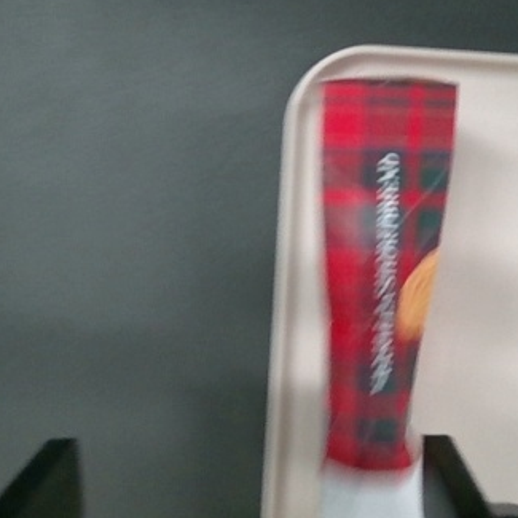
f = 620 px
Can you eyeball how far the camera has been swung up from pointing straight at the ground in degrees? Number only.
9
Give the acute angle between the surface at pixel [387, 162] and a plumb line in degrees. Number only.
88
